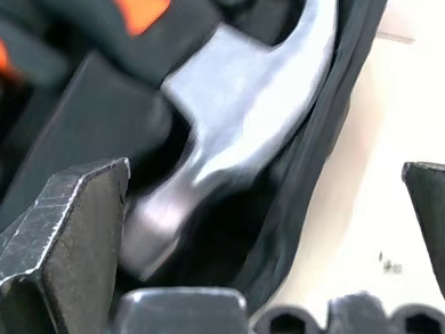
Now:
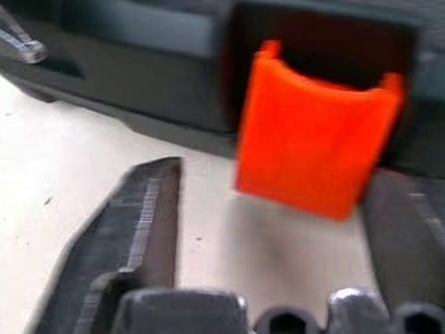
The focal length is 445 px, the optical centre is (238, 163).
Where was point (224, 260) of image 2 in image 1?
out of view
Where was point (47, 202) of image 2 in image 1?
out of view
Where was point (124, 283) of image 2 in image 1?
on the gripper
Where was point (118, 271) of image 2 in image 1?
on the gripper
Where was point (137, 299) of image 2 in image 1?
on the gripper
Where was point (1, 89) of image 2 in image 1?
out of view
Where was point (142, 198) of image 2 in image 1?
on the gripper
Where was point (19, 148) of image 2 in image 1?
out of view
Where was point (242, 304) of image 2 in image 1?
on the gripper
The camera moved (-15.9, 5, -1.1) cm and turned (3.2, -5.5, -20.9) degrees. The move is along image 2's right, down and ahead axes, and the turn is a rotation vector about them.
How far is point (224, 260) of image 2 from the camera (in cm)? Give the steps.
Same point in image 1: out of view, so can't triangulate
Estimated depth ≈ 11.5 cm
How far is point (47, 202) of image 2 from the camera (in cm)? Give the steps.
Same point in image 1: out of view, so can't triangulate
Estimated depth ≈ 13.3 cm
